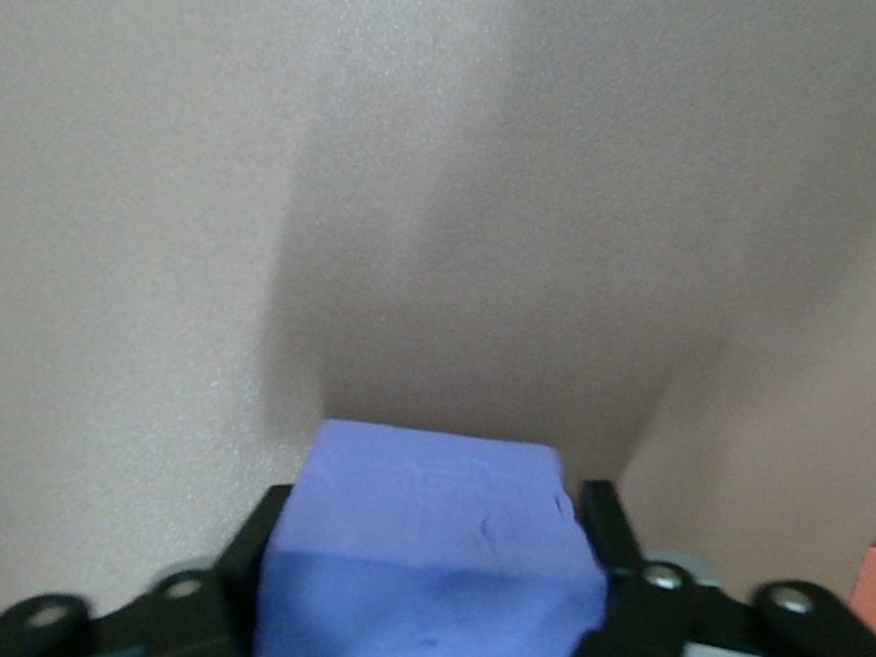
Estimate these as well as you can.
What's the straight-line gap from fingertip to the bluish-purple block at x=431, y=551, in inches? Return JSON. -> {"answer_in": 1.9}
